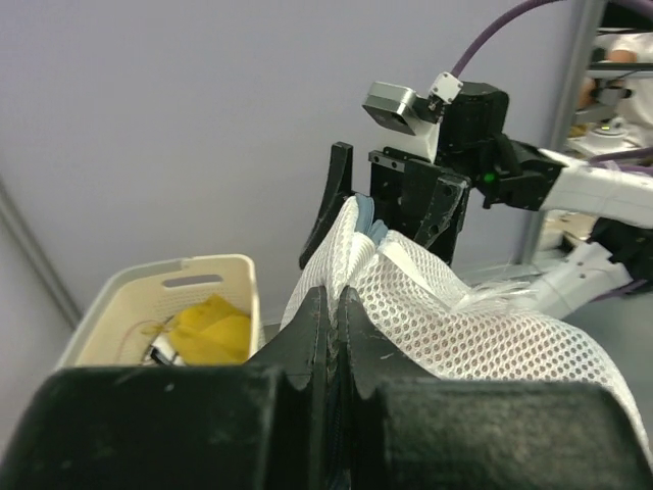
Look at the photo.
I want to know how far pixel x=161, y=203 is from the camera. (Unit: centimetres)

~73.4 centimetres

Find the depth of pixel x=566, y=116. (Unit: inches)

~29.6 inches

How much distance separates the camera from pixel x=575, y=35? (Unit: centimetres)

~67.7 centimetres

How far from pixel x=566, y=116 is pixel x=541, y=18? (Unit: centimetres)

~19.0 centimetres

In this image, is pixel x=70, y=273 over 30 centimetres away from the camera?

yes

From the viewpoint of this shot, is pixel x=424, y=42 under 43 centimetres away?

no

